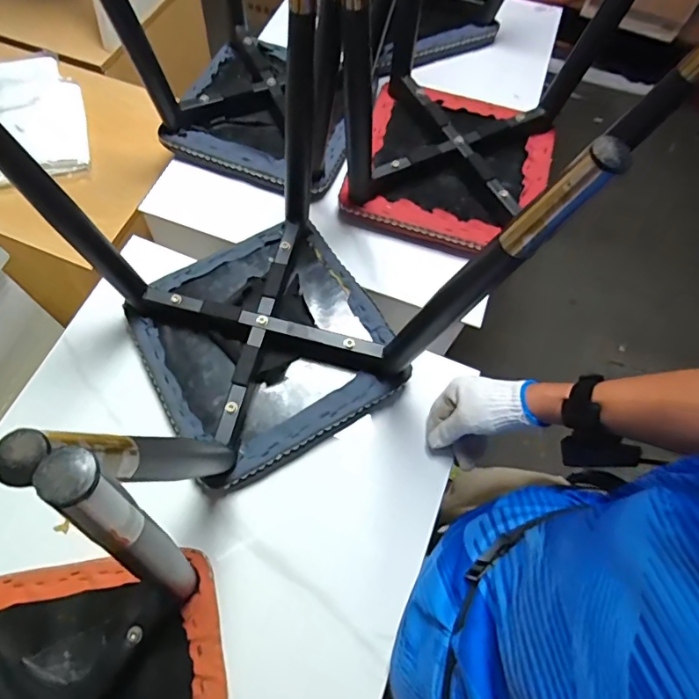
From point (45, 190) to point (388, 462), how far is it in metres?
0.491

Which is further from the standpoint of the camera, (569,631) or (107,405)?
(107,405)

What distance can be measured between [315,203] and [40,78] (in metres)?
0.596

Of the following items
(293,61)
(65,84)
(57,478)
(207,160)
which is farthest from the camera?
(65,84)

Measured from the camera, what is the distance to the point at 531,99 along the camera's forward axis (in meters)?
1.067

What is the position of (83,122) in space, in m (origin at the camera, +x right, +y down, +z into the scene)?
(-0.491, -0.419, 0.848)

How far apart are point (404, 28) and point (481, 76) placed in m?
0.252

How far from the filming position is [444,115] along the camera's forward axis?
784mm

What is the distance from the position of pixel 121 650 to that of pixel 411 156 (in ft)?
2.334

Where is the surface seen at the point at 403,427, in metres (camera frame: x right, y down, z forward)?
(0.066, 0.099, 0.652)

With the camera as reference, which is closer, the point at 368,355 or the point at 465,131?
the point at 368,355

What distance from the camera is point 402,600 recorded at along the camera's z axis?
0.583 metres

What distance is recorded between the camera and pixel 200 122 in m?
0.762

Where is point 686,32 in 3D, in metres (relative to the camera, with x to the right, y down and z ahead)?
(1.217, -1.159, 1.852)

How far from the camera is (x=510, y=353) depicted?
5.809ft

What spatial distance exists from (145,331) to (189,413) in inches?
5.21

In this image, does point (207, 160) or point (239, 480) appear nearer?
point (239, 480)

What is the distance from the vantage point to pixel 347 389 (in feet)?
2.042

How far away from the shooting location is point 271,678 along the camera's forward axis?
0.558 metres

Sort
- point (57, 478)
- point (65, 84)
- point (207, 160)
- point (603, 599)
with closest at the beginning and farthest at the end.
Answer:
1. point (57, 478)
2. point (603, 599)
3. point (207, 160)
4. point (65, 84)

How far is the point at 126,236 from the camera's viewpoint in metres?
0.762

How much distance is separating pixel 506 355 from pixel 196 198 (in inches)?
50.58

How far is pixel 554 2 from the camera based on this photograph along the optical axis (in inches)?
41.33
